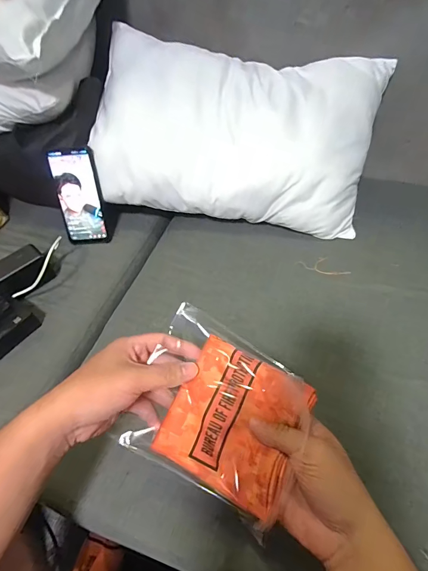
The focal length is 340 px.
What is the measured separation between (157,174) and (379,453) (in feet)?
1.660

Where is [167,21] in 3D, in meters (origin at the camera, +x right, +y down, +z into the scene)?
(-0.086, -0.483, 0.624)

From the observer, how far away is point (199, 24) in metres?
0.621

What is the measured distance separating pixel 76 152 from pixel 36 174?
0.088m

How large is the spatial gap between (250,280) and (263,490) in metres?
0.326

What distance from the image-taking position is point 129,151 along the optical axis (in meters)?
0.564

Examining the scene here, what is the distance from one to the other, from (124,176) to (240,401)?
438 millimetres

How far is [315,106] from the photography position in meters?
0.539

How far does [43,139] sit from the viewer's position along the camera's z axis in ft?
1.874

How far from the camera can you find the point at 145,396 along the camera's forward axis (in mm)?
351

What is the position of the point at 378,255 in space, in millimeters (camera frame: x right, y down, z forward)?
(268, -49, 558)

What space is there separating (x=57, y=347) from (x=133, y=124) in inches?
14.69

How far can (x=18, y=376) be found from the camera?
0.501 m

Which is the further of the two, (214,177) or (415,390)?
(214,177)

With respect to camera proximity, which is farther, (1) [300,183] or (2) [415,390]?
(1) [300,183]

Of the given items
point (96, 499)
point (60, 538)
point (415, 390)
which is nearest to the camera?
point (96, 499)

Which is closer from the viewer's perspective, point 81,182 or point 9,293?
point 9,293

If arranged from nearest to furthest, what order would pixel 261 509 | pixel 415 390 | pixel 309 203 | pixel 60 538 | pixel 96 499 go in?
1. pixel 261 509
2. pixel 96 499
3. pixel 415 390
4. pixel 309 203
5. pixel 60 538

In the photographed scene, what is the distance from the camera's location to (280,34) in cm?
60.8

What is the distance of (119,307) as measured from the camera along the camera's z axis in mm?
549

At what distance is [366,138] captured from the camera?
0.559 m

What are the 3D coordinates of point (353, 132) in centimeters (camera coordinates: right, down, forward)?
(22.4, -24.7, 54.8)

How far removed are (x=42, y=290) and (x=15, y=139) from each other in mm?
258
